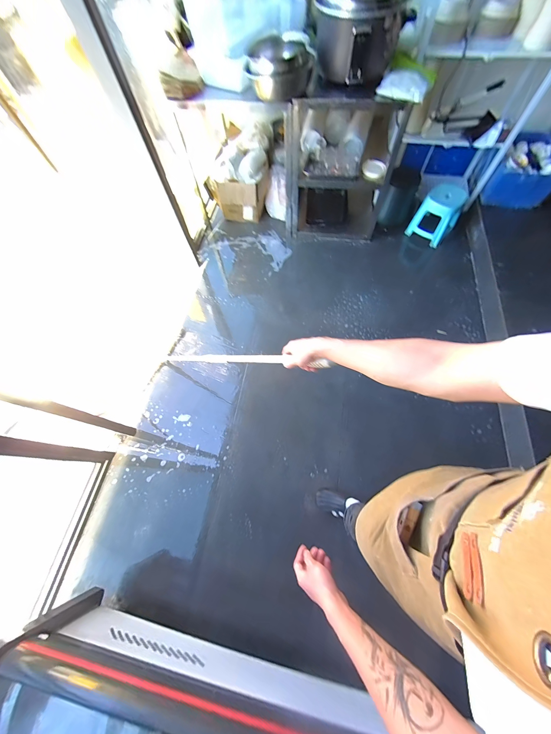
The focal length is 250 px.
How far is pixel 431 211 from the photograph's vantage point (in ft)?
5.125

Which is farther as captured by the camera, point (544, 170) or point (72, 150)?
point (544, 170)

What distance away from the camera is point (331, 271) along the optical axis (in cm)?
169.8

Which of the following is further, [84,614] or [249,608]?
[249,608]

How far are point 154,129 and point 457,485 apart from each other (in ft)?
6.540

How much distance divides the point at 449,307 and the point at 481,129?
3.438 feet

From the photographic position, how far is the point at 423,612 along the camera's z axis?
403mm

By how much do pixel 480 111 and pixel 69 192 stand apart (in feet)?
7.550

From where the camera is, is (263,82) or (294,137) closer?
(263,82)

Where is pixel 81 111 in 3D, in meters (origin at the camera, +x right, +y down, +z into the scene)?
(-0.791, -1.044, 1.033)

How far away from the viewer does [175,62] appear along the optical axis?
1.278 m

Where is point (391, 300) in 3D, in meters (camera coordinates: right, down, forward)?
(0.749, -0.428, 1.626)

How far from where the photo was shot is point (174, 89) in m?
1.196

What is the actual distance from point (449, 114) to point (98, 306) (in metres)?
2.360

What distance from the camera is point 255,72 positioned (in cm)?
107.1

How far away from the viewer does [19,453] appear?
90.4 centimetres

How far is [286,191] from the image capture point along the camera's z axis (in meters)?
1.635

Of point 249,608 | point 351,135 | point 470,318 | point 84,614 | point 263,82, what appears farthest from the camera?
point 470,318

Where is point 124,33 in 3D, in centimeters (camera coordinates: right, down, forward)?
(-88.3, -195.0, 147.8)

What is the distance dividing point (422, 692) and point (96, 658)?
0.896 metres

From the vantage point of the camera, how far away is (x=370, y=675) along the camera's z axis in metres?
0.343

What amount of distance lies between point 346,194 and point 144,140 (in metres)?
1.210

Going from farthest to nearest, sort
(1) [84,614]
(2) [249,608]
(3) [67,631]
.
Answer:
(2) [249,608]
(1) [84,614]
(3) [67,631]
